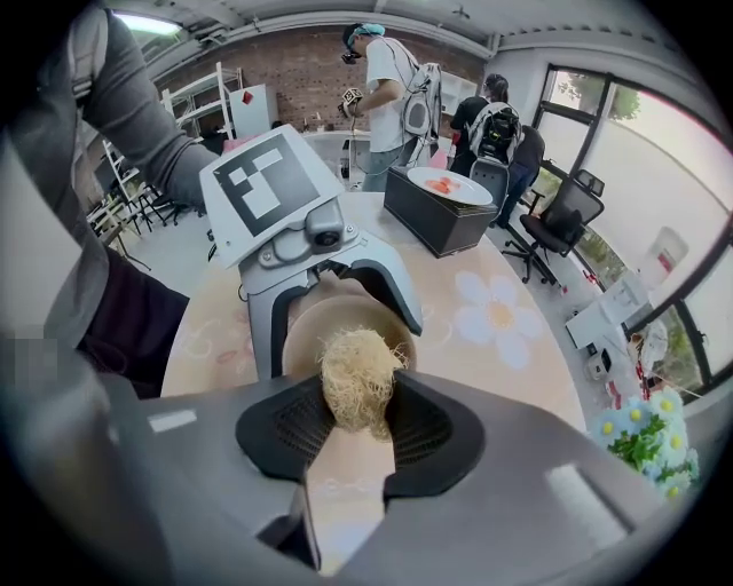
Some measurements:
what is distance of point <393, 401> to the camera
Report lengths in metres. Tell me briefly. The estimated depth of point <393, 401> from the camera is 0.087 metres.
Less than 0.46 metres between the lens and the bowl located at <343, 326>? yes
